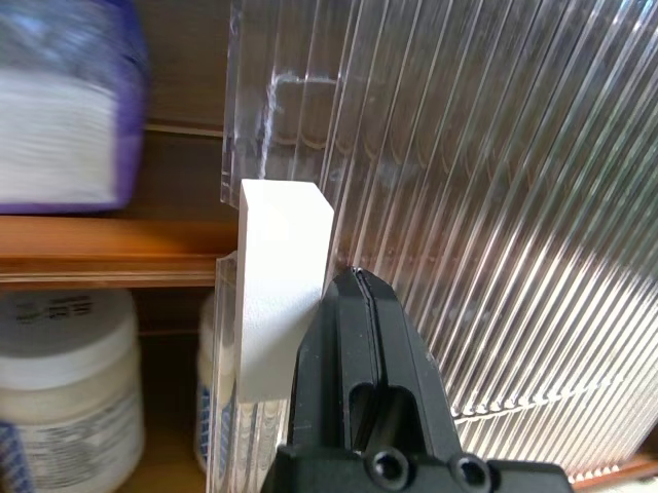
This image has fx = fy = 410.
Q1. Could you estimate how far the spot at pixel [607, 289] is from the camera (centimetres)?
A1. 21.8cm.

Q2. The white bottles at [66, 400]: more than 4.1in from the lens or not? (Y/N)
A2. Y.

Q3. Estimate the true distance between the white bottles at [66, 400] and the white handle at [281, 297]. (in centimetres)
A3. 20.7cm.

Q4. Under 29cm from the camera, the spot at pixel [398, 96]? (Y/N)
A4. Y.

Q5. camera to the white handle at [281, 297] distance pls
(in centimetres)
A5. 9.5cm.

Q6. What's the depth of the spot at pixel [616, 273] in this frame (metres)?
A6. 0.215m.

